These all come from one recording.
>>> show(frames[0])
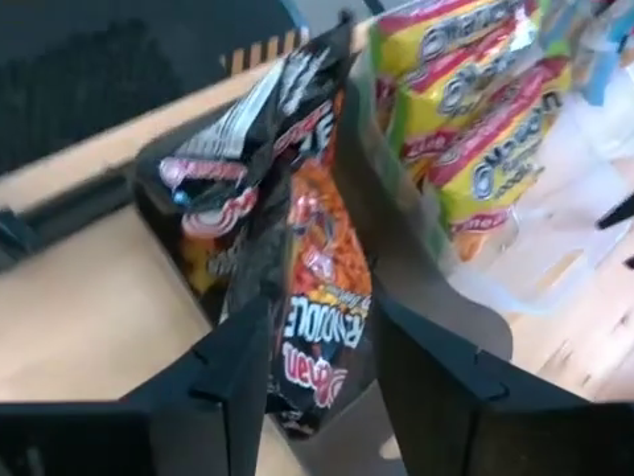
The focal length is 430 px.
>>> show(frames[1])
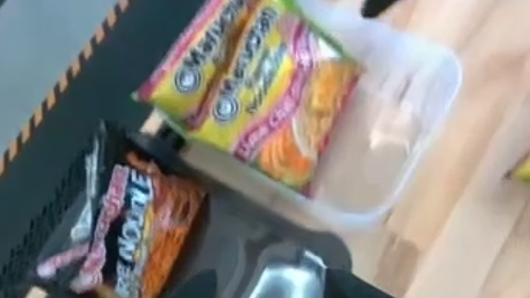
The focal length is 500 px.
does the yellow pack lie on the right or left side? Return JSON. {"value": "left"}
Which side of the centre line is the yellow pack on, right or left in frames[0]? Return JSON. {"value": "right"}
